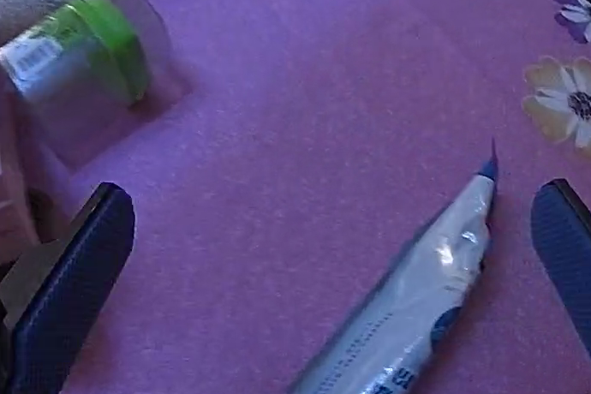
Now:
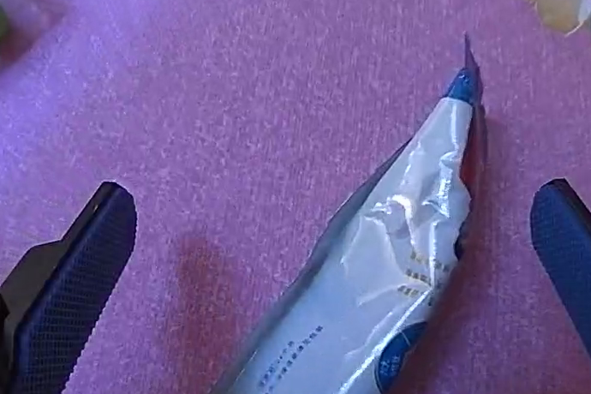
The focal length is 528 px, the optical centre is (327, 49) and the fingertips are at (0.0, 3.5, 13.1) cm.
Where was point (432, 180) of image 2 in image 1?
[467, 224]
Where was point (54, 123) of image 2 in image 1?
[190, 169]
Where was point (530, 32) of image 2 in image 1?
[531, 138]
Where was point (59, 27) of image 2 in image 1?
[190, 98]
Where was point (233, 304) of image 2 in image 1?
[326, 302]
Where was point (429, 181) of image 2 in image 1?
[465, 224]
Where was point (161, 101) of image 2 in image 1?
[275, 162]
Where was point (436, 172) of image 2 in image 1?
[469, 219]
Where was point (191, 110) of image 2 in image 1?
[298, 171]
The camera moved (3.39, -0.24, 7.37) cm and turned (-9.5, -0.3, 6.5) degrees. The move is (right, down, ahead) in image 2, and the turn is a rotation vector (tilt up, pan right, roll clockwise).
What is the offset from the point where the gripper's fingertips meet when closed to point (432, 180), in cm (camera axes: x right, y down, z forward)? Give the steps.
Match in image 1: (467, 224)
Lens distortion: too large to triangulate
Depth: about 11.1 cm
Right of the camera = (x - centre x) * depth / focal length = (432 - 327) * 11.1 / 528 = 2.2 cm
Down from the camera = (y - centre y) * depth / focal length = (180 - 49) * 11.1 / 528 = 2.8 cm
Offset = (right, down, depth) - fingertips = (2.2, 2.8, 11.1) - (0.0, 3.5, 13.1) = (2.2, -0.7, -2.0) cm
Between the fingers? maybe
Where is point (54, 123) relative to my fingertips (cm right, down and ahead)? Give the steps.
Match in image 1: (190, 169)
Lens distortion: too large to triangulate
Depth: about 15.3 cm
Right of the camera: about -8.8 cm
Down from the camera: about 2.4 cm
Offset = (right, down, depth) - fingertips = (-8.8, 2.4, 15.3) - (0.0, 3.5, 13.1) = (-8.8, -1.1, 2.2) cm
Between the fingers? no
